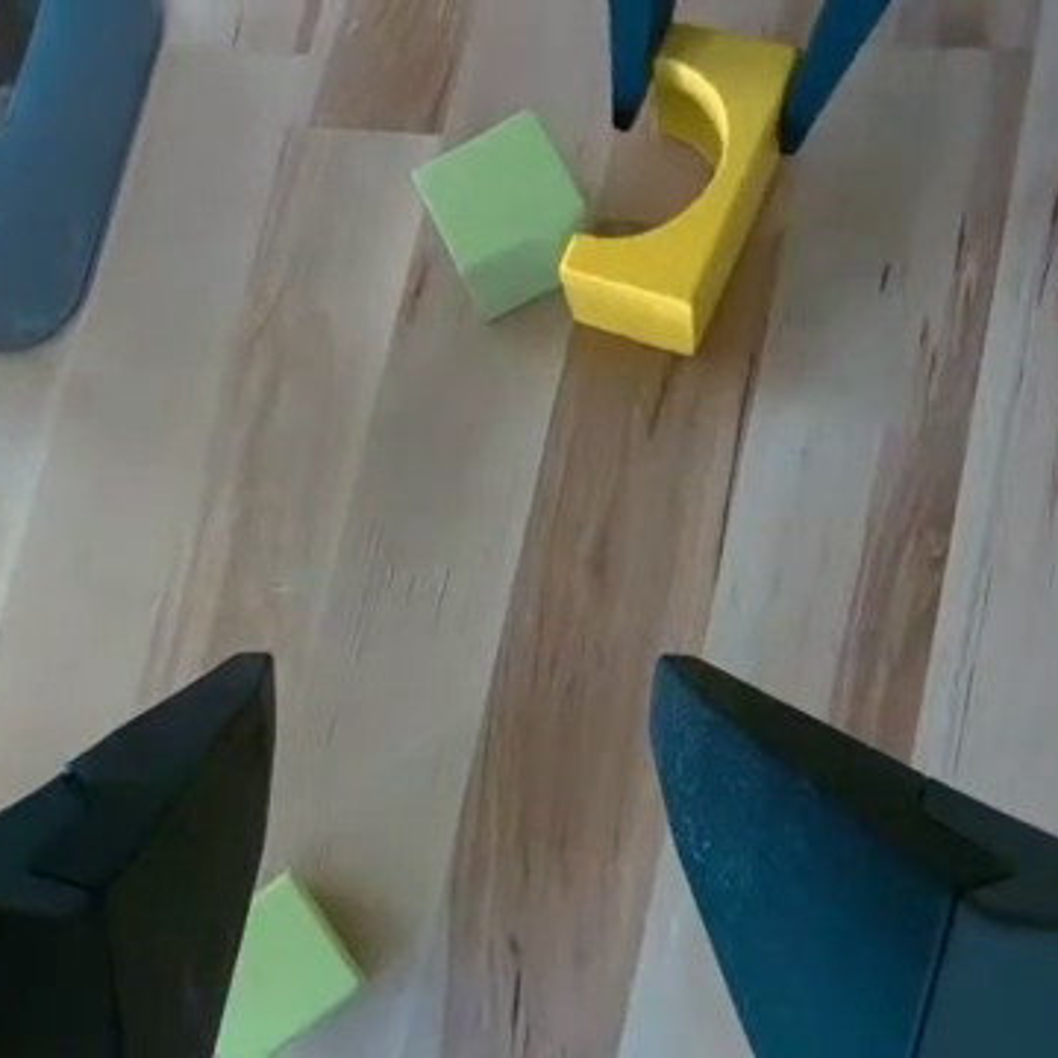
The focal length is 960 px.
Input: Given the location of the yellow arched block near 642,280, what camera-frame translation (left/right, up/down, forward/back) would bring the light green block near 498,189 to it? Roughly is fine.
Output: 0.03 meters right, 0.02 meters down, 0.01 meters back
Input: Is the light green block near 498,189 too wide for the jaws at an opening of 0.06 meters? True or false?
Output: False
